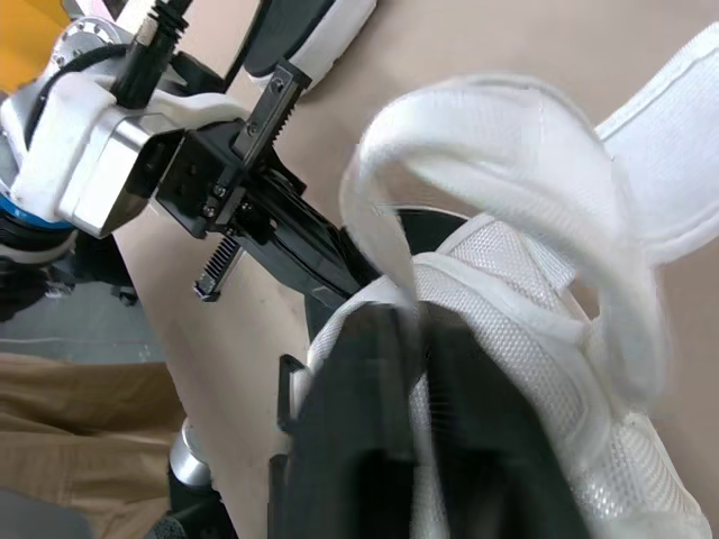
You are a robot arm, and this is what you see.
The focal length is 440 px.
Please identify which of the point at (91, 63) and the point at (57, 125) is nearest the camera.
Answer: the point at (57, 125)
Is it the point at (420, 32) or the point at (303, 236) that's farther from the camera?
Answer: the point at (420, 32)
In this image, is the point at (583, 57) over 10 cm away from the camera?
Answer: yes
depth from camera for the point at (306, 45)
Answer: 27.0 cm
So how far is the point at (306, 45) from the point at (91, 63)?
Answer: 12.7 cm
For this image, determine the depth of the point at (338, 45).
Answer: 27.7 cm
Length of the straight line joining the point at (57, 125) and the point at (583, 57)?
Answer: 20.4 cm
